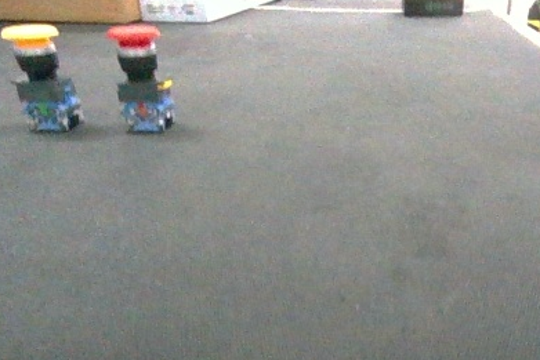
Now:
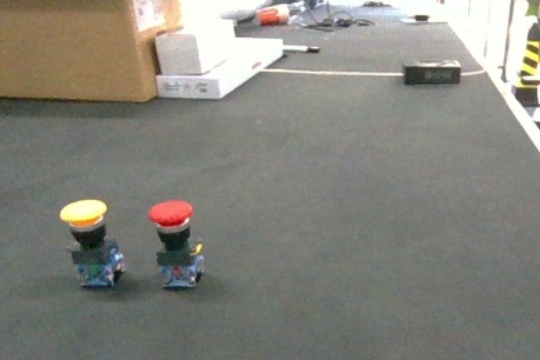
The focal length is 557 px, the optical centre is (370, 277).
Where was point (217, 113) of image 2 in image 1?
[204, 31]
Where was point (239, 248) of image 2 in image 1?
[218, 108]
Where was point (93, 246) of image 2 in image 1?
[42, 77]
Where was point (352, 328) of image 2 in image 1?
[347, 159]
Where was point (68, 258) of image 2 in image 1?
[19, 113]
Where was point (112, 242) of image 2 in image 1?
[66, 78]
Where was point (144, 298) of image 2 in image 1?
[102, 138]
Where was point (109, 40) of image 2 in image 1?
out of view
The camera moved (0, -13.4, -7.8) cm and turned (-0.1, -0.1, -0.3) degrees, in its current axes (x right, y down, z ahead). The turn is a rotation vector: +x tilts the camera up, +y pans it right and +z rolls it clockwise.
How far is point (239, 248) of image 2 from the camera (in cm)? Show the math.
In image 1: (218, 108)
Lens distortion: small
Without the rotation = (218, 108) rotated by (0.1, 0.1, 0.3) degrees = (220, 106)
Shift in y = 106 - 248 = -142 px
Pixels from centre = 106 - 277 = -171 px
Depth = (focal length * move down - pixels from centre * move ahead) / shift = (557 * (-13.4) - (-171) * (-7.8)) / (-142) = (-7463.8 - 1333.8) / (-142) = -8797.6 / (-142) = 62.0 cm
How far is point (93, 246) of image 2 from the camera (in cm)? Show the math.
In image 1: (42, 77)
Lens distortion: small
Without the rotation = (42, 77) rotated by (0.1, 0.1, 0.3) degrees = (44, 74)
Shift in y = 74 - 246 = -172 px
Pixels from centre = 74 - 277 = -203 px
Depth = (focal length * move down - pixels from centre * move ahead) / shift = (557 * (-13.4) - (-203) * (-7.8)) / (-172) = (-7463.8 - 1583.4) / (-172) = -9047.2 / (-172) = 52.6 cm
